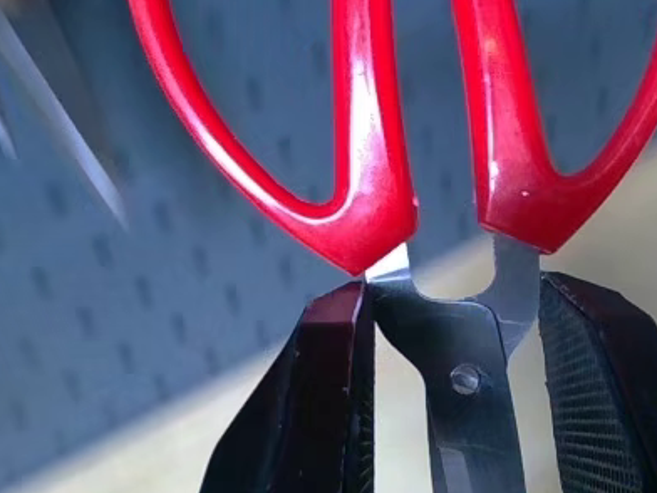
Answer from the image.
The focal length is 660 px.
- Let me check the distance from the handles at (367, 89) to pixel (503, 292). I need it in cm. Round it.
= 3
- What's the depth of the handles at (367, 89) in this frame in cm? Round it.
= 9
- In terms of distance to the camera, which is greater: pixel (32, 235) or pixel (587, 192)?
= pixel (32, 235)
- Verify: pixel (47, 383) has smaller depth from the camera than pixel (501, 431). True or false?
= false
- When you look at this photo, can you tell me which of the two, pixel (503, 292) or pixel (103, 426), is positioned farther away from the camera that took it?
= pixel (103, 426)
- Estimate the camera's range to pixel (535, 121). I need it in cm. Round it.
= 9
